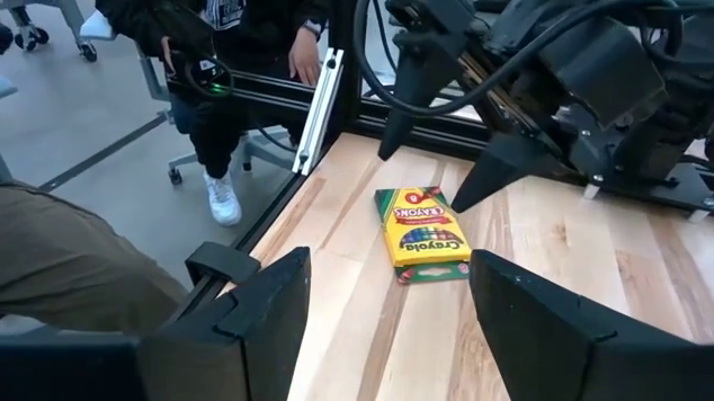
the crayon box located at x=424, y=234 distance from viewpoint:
34.2 centimetres
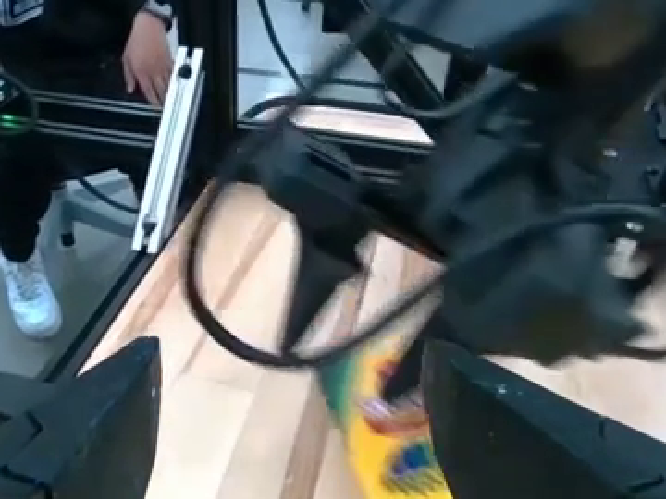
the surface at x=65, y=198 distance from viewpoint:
166.1 centimetres
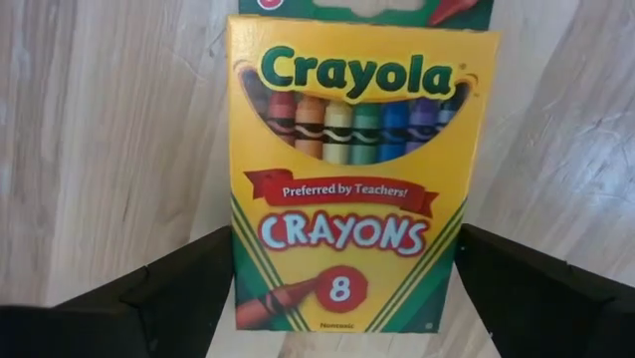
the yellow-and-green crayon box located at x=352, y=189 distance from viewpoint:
9.1 centimetres
